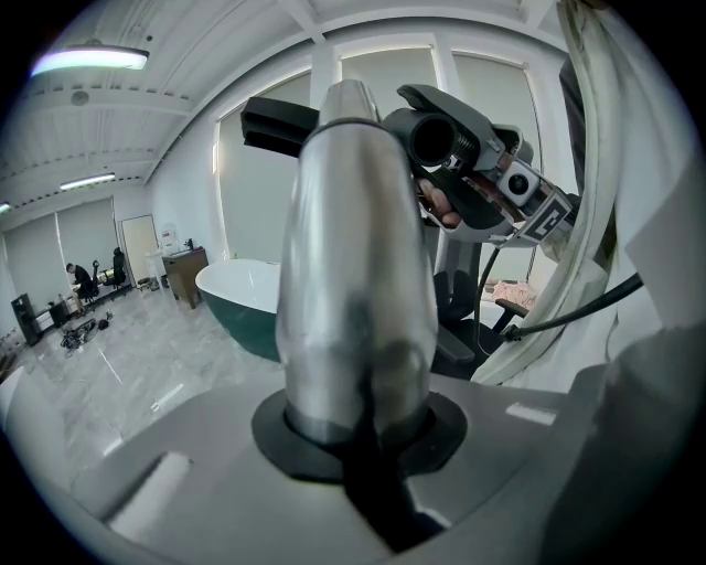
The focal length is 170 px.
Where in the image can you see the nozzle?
(281, 120)

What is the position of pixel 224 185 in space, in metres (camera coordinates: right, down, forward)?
(-1.673, -1.224, 1.695)

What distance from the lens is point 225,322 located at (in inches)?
41.20

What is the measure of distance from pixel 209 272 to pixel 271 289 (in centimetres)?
65.2

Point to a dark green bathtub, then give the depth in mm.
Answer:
[237, 291], 1100 mm

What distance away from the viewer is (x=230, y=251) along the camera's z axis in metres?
2.042

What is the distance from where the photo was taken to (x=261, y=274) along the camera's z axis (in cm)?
147.6

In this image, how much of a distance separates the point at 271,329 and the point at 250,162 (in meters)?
1.836

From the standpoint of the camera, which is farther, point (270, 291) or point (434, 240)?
point (270, 291)

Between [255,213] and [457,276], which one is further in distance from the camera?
[255,213]

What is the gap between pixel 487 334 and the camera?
747 mm

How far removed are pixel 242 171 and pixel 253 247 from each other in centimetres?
94.3

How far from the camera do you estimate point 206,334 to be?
1379mm

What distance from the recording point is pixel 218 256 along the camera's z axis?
1.985 m

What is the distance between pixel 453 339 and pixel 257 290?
1306mm

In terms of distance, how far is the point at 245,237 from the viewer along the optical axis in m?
1.867

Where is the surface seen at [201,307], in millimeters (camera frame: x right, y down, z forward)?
(-2150, 404, 1878)

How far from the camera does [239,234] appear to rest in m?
1.877

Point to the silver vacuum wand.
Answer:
(353, 287)
